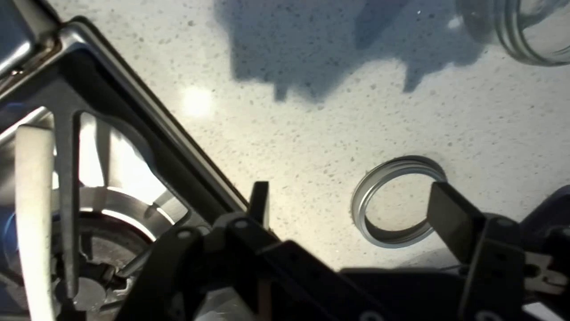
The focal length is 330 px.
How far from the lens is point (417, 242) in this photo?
0.329m

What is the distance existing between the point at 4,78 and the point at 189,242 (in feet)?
0.554

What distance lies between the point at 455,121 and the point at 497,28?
0.092 m

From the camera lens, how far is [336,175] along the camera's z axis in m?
0.279

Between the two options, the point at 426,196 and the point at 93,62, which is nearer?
the point at 93,62

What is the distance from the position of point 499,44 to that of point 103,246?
35.0 centimetres

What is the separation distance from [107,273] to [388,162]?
26.5 cm

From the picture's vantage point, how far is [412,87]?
25.5cm

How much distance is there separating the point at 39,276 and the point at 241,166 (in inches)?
6.20

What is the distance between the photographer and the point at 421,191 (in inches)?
11.86

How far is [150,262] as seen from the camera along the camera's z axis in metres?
0.096

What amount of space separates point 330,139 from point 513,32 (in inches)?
5.29

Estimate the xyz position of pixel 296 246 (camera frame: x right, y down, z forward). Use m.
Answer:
(0.003, 0.025, 0.097)

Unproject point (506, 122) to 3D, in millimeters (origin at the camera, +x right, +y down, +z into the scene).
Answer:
(189, -34, 282)

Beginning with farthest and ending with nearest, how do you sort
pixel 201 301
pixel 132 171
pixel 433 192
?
pixel 132 171, pixel 433 192, pixel 201 301

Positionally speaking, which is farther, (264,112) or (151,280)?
(264,112)

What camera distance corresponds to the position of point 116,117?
0.195m

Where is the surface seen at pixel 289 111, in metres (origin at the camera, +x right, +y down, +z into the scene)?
(0.001, -0.038, 0.248)

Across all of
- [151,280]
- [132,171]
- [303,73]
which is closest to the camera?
[151,280]

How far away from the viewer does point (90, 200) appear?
0.279 metres

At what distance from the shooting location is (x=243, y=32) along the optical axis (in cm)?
21.9

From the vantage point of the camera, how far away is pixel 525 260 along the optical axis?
0.093 meters

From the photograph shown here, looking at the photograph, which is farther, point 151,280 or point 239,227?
point 239,227
